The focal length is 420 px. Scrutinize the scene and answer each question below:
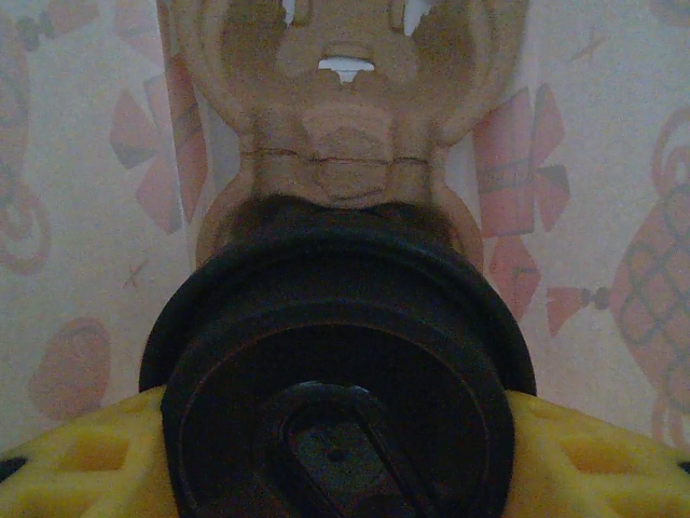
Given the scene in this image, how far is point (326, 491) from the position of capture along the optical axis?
8.1cm

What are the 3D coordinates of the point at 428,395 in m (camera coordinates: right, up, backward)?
(0.014, -0.025, -0.076)

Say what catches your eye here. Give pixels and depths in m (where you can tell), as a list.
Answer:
- takeout coffee [340, 345]: 0.074 m
- brown carrier [345, 120]

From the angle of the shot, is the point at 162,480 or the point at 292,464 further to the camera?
the point at 292,464

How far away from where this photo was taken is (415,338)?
0.07m

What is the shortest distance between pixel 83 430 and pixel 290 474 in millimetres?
36

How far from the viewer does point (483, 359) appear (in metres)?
0.07

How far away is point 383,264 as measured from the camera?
0.269 feet

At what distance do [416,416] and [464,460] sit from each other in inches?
0.46

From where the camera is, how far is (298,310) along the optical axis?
6.8 cm

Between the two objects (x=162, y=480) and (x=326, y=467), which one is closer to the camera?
(x=162, y=480)

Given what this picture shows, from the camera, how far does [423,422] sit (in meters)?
0.08

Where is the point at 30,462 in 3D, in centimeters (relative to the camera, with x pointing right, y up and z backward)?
(-4.7, -3.1, -6.2)

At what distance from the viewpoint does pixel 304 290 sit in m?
0.07

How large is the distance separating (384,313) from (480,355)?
19mm

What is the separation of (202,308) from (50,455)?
0.03 m

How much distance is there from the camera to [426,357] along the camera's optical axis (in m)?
0.07
